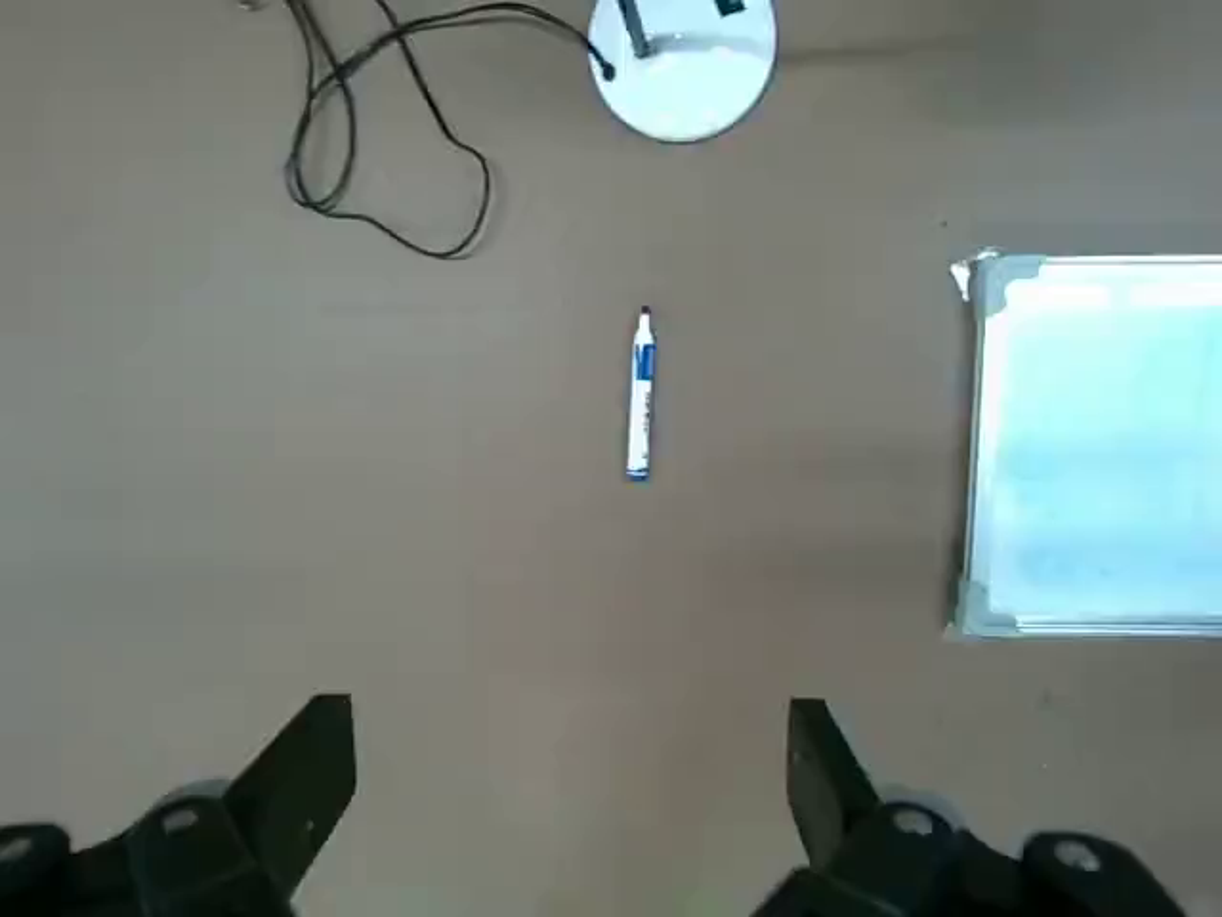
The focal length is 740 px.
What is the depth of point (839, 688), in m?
0.614
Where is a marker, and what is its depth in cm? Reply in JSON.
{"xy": [640, 394], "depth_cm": 58.8}
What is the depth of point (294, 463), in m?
0.619
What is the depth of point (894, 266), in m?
0.570
